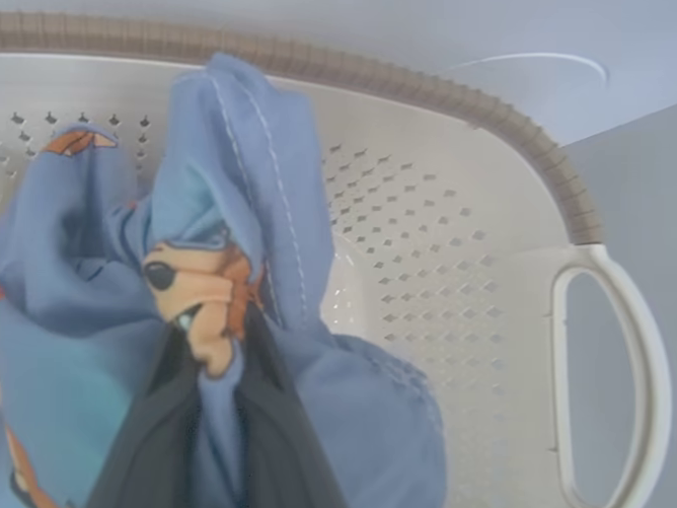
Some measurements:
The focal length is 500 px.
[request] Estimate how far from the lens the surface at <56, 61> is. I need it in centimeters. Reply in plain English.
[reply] Somewhere near 16.6 centimeters.
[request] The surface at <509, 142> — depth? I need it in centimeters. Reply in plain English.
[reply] Around 23.2 centimeters.
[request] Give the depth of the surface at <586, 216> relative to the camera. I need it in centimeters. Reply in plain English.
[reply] Around 22.4 centimeters.
